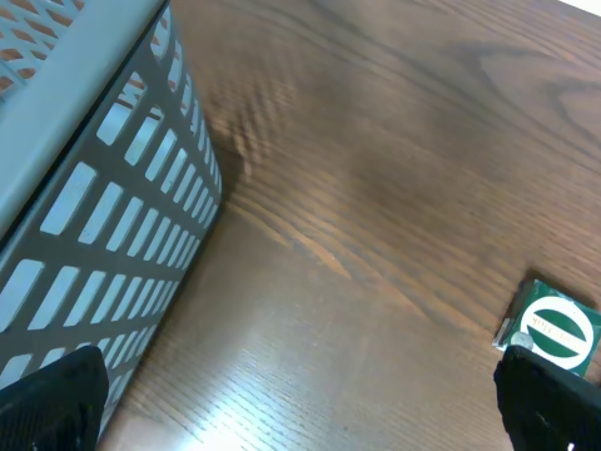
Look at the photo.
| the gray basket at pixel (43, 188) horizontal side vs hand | Left. |
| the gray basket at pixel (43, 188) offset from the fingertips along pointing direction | 3.8 centimeters. |
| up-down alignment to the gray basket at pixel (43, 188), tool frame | Up: 3.1 centimeters. |
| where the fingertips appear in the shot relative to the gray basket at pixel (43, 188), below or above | Below. |
